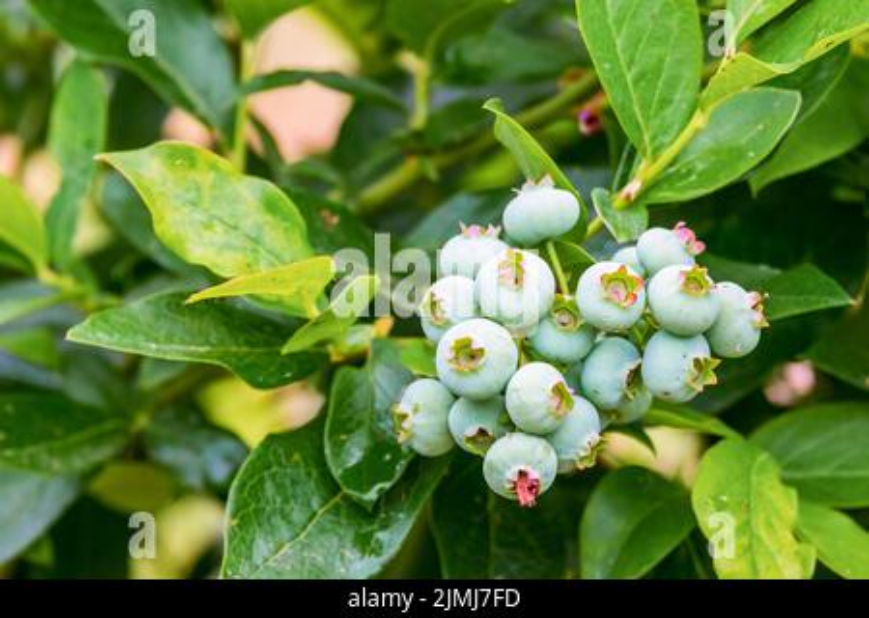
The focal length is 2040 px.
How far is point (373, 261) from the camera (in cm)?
36.2
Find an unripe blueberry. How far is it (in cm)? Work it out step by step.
Position in the image: (516, 290)
Opposite edges: (506, 250), (526, 331)
Size in the image = sqrt((526 - 506)^2 + (331 - 250)^2) = 83 px
Real size: about 1.2 cm
Depth = focal length * real size / size in the image = 2040 * 1.2 / 83 = 29.5 cm
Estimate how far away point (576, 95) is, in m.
0.399
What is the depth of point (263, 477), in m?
0.327
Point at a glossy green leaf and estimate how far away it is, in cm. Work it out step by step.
Position in the image: (199, 338)
Opposite edges: (74, 327), (323, 362)
Size in the image = sqrt((323 - 74)^2 + (362 - 327)^2) = 251 px
Real size: about 4.1 cm
Depth = focal length * real size / size in the image = 2040 * 4.1 / 251 = 33.3 cm
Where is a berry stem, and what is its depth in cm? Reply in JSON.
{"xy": [557, 269], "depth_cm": 31.1}
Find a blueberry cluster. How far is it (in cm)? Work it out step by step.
Position in the image: (564, 344)
Opposite edges: (394, 410), (757, 294)
Size in the image = sqrt((757 - 394)^2 + (410 - 294)^2) = 381 px
Real size: about 5.6 cm
Depth = focal length * real size / size in the image = 2040 * 5.6 / 381 = 30.0 cm
